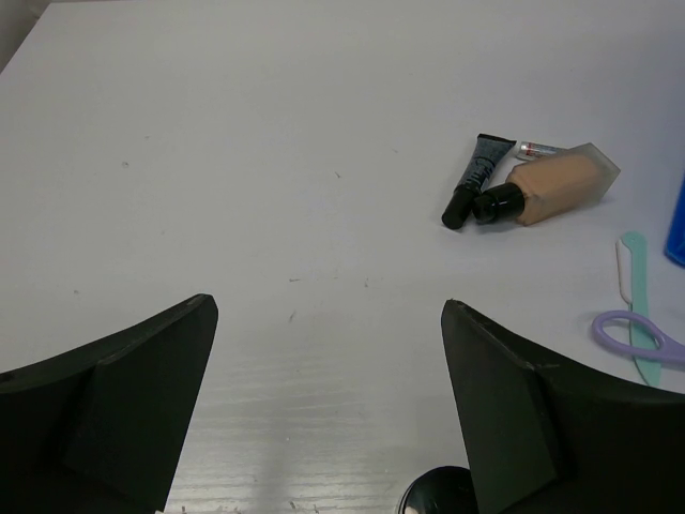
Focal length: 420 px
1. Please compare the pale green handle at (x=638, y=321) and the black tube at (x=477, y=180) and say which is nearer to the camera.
the pale green handle
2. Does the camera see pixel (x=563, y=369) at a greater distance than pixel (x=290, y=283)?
nope
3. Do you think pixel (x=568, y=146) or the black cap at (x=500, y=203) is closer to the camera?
the black cap at (x=500, y=203)
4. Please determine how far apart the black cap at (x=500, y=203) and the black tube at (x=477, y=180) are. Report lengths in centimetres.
2.8 centimeters
